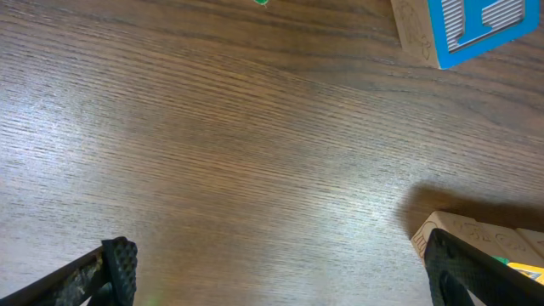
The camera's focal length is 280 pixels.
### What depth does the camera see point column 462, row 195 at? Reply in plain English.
Point column 462, row 195 appears at a camera distance of 0.163 metres.

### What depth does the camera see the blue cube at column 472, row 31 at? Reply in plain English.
The blue cube at column 472, row 31 appears at a camera distance of 0.086 metres.

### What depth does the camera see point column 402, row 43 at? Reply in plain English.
Point column 402, row 43 appears at a camera distance of 0.115 metres.

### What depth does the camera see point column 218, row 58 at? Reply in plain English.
Point column 218, row 58 appears at a camera distance of 0.120 metres.

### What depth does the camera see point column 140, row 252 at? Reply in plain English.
Point column 140, row 252 appears at a camera distance of 0.091 metres.

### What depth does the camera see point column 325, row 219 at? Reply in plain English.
Point column 325, row 219 appears at a camera distance of 0.173 metres.

